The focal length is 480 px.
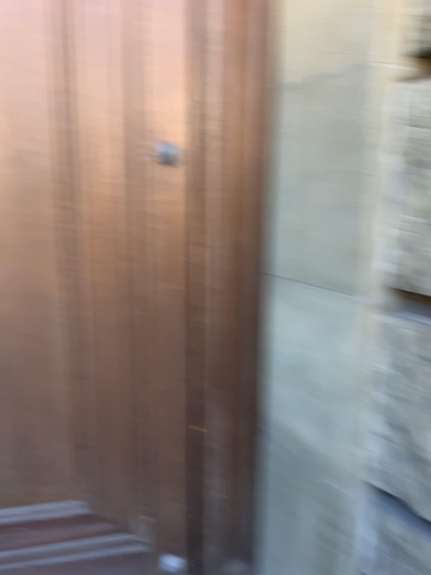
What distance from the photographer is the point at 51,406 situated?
1370 millimetres

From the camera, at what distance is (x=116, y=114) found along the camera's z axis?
4.11ft

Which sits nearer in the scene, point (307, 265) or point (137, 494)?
point (307, 265)

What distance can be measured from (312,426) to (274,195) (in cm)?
66

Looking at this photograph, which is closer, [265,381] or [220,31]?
[220,31]

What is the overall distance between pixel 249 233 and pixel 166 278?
0.27 m

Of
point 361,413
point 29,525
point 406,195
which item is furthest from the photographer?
point 29,525

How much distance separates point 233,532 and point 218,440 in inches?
13.4

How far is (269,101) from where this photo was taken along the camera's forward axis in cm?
134

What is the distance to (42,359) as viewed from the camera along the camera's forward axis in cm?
134

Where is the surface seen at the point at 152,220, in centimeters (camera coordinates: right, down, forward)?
(-17, -18, 133)

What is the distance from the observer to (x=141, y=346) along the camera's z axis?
1391 mm

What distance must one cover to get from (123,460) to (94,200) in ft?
2.53

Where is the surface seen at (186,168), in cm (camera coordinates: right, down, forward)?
(-8, -32, 132)

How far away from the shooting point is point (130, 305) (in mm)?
1360

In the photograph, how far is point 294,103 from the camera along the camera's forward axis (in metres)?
1.28

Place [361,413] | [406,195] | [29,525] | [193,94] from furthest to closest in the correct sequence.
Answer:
[29,525], [193,94], [361,413], [406,195]

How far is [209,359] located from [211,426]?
215 mm

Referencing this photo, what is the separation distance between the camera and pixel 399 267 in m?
1.09

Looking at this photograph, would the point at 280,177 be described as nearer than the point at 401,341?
No

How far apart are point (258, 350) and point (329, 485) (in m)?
0.42

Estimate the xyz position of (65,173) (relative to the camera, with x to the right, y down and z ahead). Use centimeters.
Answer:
(-39, -29, 125)

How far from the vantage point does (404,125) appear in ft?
3.40
